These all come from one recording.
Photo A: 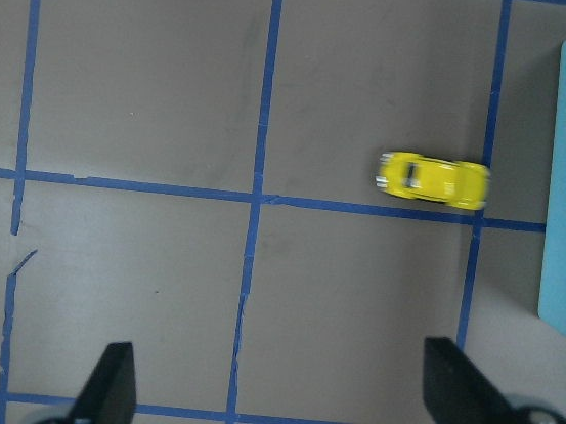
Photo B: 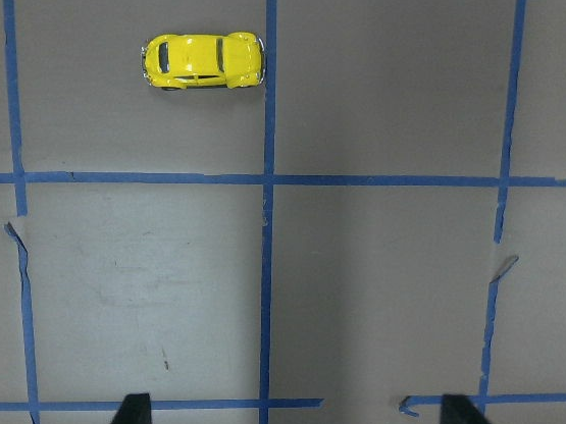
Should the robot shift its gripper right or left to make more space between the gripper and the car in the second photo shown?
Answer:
Right.
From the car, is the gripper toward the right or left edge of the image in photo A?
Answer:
Left.
